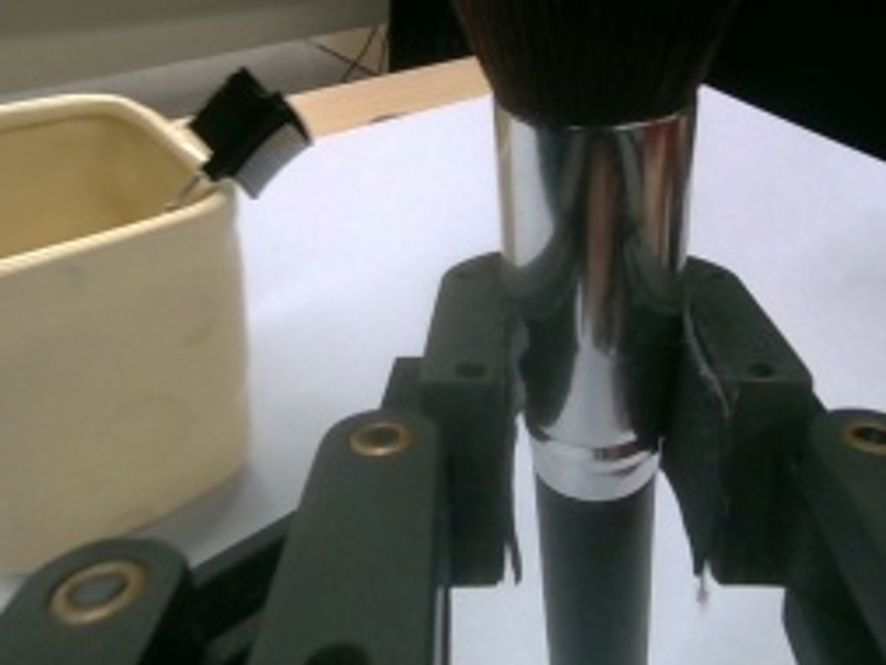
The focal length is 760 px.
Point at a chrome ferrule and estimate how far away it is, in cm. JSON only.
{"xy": [597, 180], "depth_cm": 7.3}
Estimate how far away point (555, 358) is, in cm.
8.6
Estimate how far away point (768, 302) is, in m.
0.387
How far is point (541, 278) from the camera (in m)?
0.081
